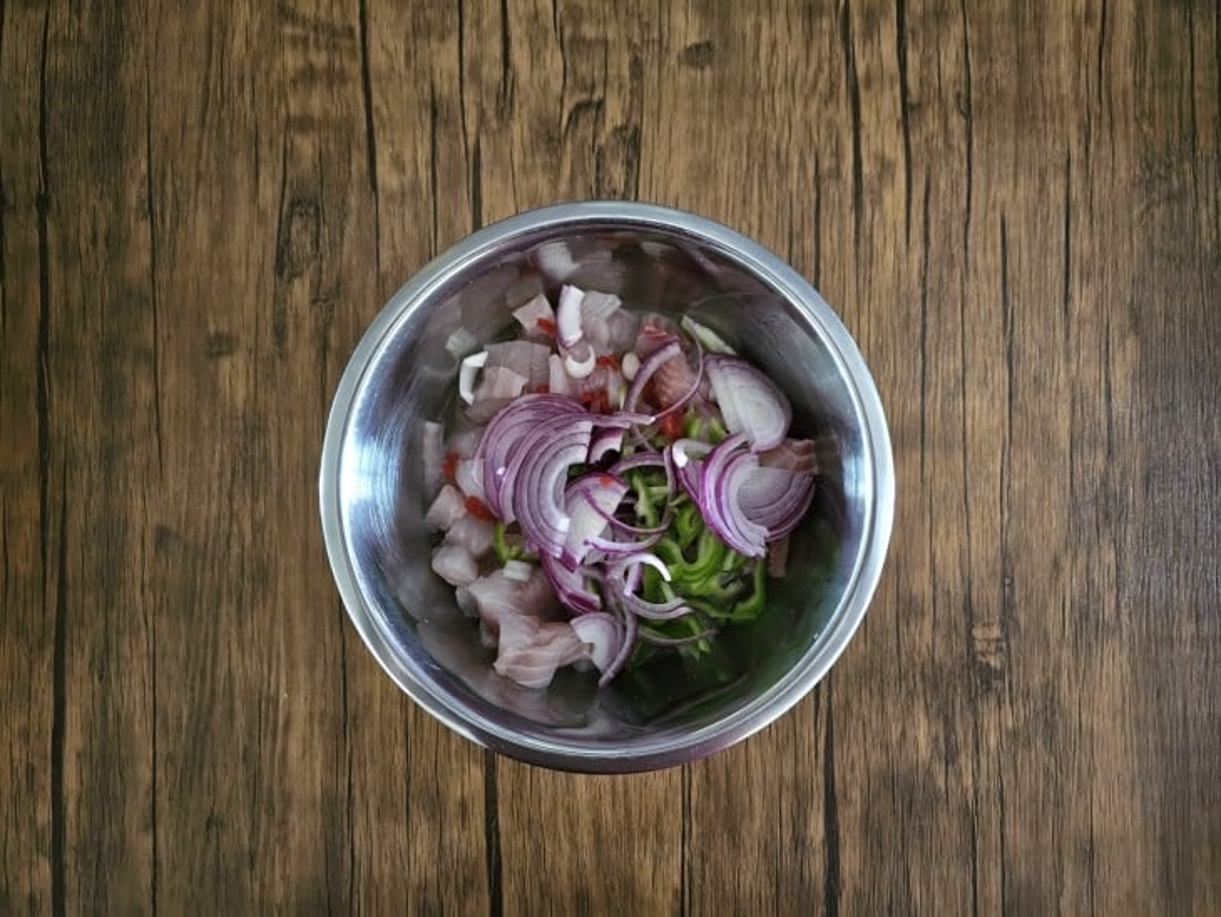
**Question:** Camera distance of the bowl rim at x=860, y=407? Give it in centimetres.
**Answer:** 64.3 cm

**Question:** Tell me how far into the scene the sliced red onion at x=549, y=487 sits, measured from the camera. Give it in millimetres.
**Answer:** 677 mm

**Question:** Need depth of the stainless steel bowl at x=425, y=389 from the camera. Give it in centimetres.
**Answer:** 69.9 cm

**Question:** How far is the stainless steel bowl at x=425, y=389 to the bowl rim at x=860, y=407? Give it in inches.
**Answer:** 7.0 in

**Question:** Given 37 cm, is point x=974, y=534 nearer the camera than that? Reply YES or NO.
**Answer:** NO

